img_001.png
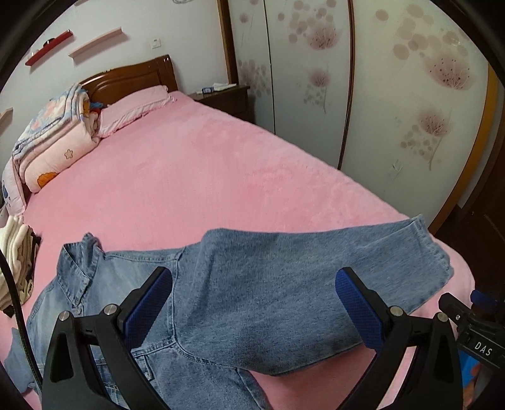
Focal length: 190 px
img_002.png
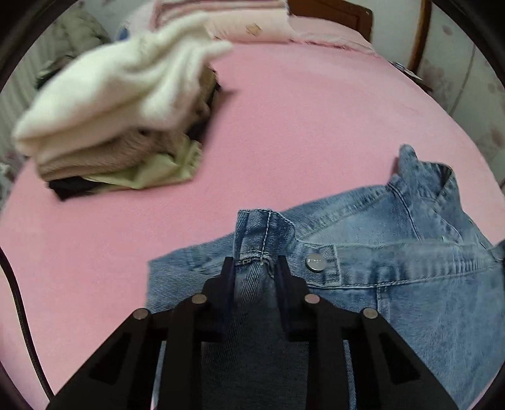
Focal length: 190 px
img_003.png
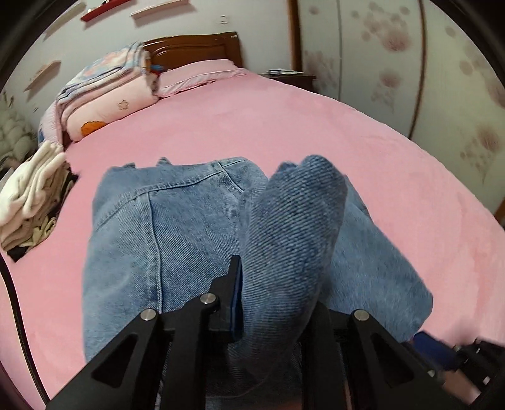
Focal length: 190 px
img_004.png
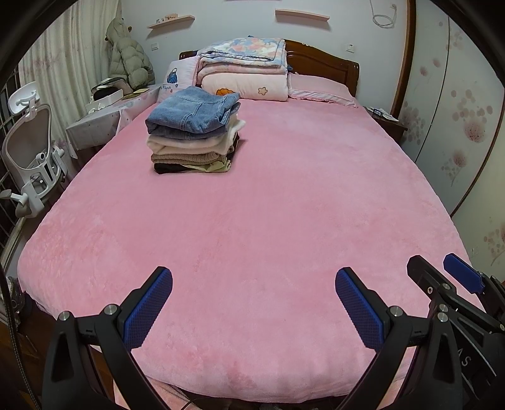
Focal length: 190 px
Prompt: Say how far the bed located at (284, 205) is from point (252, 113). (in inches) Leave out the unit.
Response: 28.0

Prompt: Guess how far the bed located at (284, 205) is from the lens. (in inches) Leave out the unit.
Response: 19.4

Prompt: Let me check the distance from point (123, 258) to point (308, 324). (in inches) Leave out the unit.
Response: 16.1

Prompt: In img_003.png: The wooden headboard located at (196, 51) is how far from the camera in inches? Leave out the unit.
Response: 42.1

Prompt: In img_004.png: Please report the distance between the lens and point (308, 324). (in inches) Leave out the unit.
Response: 11.2

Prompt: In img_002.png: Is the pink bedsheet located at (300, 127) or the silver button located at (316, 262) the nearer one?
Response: silver button

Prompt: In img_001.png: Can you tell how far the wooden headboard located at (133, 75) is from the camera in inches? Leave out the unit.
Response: 40.4

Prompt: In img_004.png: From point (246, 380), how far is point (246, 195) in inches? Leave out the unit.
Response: 16.7

